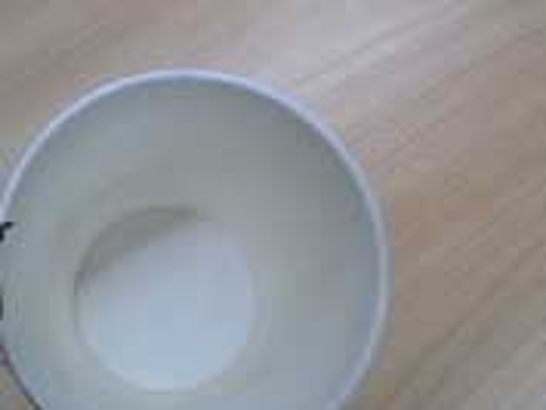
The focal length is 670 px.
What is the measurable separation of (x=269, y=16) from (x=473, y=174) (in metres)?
0.08

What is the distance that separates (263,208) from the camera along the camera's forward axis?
0.552 ft

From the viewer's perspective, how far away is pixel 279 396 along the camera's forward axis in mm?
134

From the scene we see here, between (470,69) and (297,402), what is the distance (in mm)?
150

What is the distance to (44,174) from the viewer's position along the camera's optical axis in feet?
0.41

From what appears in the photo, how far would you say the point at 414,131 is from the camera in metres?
0.22

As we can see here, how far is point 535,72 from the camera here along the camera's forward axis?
0.24 metres

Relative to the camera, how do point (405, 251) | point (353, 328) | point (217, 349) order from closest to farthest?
point (353, 328), point (217, 349), point (405, 251)

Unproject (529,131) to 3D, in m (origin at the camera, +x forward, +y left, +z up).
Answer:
(0.233, -0.085, 0.025)

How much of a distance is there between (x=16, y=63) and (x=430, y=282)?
0.476ft

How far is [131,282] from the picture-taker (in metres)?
0.19

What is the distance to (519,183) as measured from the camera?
22.8 centimetres

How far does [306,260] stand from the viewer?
0.506ft

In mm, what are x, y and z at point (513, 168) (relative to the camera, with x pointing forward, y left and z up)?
(228, -78, 12)

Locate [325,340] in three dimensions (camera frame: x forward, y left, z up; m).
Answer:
(0.136, -0.010, -0.027)

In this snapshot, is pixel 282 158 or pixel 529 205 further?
pixel 529 205

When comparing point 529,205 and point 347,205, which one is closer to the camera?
point 347,205

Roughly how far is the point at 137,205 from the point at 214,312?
3.9 cm

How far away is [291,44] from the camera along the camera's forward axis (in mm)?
222

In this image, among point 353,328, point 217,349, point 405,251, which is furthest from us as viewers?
point 405,251

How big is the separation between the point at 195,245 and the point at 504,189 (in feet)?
0.34

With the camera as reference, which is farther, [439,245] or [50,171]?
[439,245]

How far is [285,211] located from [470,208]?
0.288ft
